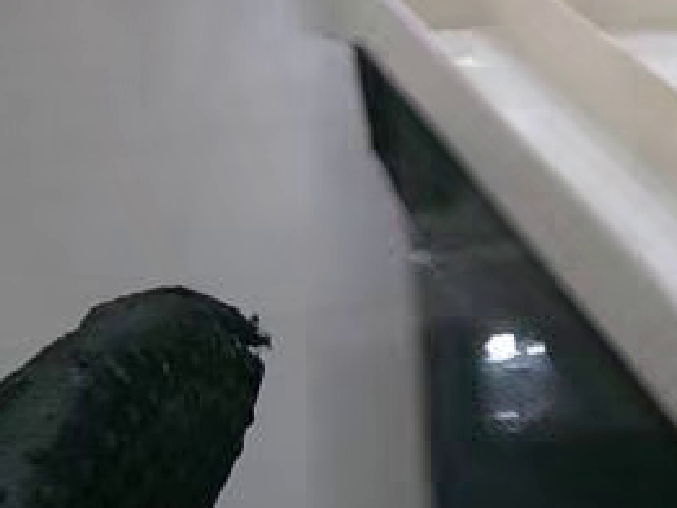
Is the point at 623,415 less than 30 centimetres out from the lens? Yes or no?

yes

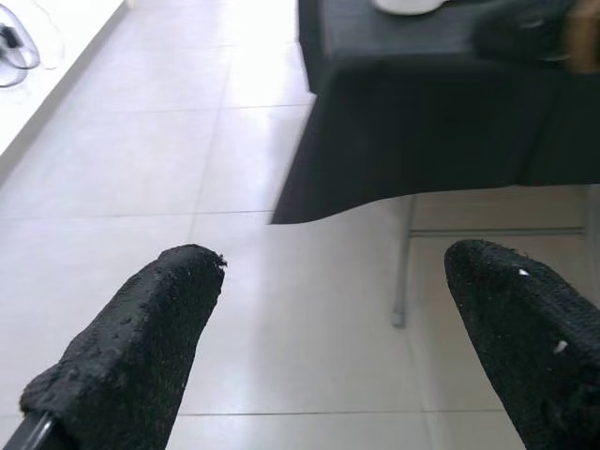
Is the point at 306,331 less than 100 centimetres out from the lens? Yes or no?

yes

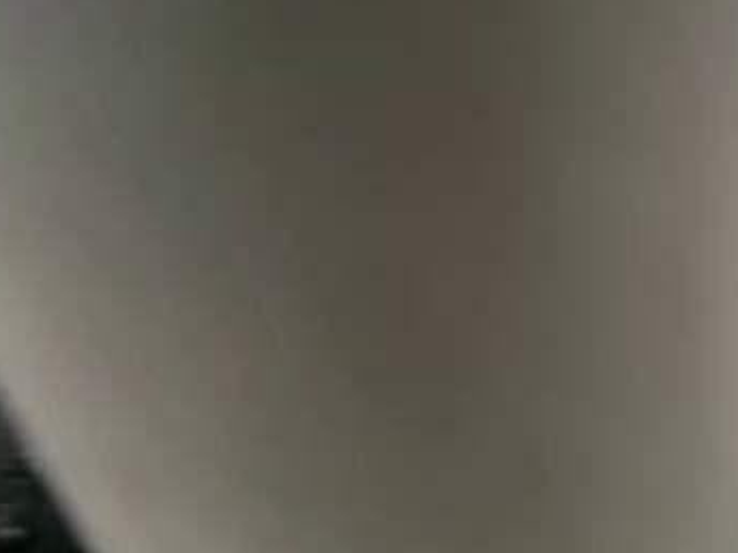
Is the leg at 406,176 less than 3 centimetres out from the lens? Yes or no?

no

